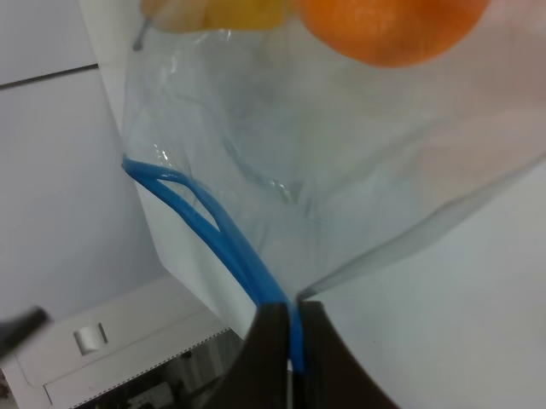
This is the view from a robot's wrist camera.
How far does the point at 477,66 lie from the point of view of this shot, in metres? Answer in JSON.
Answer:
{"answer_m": 0.179}
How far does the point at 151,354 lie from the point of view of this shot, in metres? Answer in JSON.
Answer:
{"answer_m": 1.154}
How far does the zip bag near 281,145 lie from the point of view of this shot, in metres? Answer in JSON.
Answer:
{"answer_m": 0.315}
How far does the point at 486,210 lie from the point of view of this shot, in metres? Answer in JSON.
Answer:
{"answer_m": 0.196}
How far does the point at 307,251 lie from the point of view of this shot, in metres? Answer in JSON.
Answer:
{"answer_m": 0.328}
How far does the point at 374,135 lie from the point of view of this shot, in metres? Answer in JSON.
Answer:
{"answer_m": 0.237}
